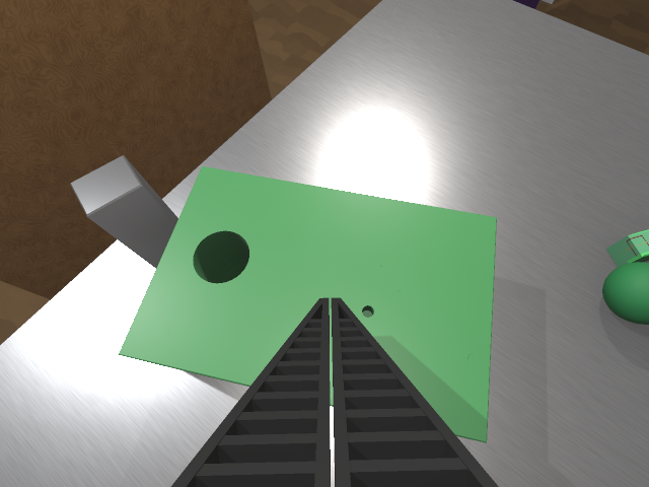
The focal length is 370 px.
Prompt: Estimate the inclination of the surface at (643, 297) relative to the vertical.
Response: approximately 47°

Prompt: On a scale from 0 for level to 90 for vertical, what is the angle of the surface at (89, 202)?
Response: approximately 0°

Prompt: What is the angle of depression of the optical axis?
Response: approximately 65°

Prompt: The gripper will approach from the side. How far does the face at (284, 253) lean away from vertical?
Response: approximately 90°

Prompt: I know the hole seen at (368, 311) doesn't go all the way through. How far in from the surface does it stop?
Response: approximately 1 centimetre

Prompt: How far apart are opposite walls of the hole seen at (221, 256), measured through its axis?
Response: approximately 3 centimetres

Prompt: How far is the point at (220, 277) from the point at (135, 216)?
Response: approximately 6 centimetres

